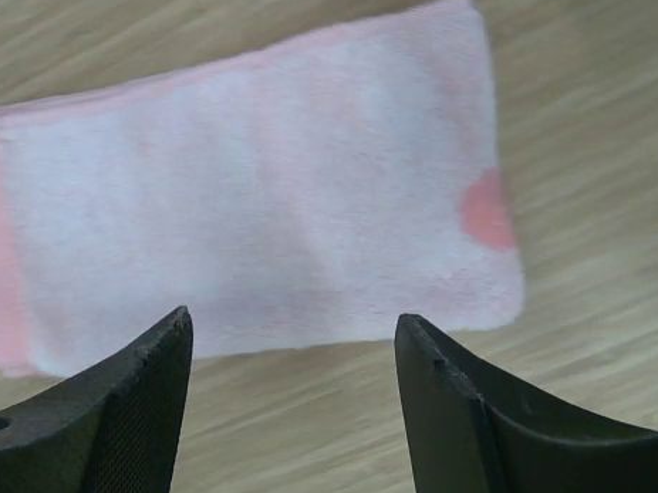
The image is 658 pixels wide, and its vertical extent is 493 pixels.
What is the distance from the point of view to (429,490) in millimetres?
114

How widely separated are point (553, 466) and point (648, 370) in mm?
213

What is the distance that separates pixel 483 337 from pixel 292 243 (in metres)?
0.09

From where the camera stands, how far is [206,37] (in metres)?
0.24

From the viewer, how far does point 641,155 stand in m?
0.23

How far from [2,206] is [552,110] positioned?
23.6cm

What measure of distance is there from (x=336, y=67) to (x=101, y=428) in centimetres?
17.5

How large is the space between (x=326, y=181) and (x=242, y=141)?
0.126 ft

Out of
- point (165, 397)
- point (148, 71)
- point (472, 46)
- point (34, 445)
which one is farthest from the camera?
point (148, 71)

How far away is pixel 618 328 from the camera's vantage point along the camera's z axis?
0.24 metres

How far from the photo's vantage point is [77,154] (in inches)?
9.23

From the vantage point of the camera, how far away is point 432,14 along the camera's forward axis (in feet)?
0.70

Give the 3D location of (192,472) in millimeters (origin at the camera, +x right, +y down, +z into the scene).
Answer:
(-66, 109, 264)

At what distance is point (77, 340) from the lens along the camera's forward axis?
0.769 ft

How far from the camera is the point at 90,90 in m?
0.24

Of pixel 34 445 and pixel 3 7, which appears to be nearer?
pixel 34 445

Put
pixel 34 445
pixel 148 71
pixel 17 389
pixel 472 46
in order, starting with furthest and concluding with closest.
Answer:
pixel 17 389
pixel 148 71
pixel 472 46
pixel 34 445

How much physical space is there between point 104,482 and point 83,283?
17.3cm

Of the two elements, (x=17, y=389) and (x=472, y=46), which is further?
(x=17, y=389)

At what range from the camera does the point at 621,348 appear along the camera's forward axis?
239 mm

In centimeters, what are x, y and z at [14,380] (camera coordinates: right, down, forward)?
(-15.6, 6.6, 26.8)

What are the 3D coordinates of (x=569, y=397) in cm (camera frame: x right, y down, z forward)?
(10.5, 6.6, 24.4)
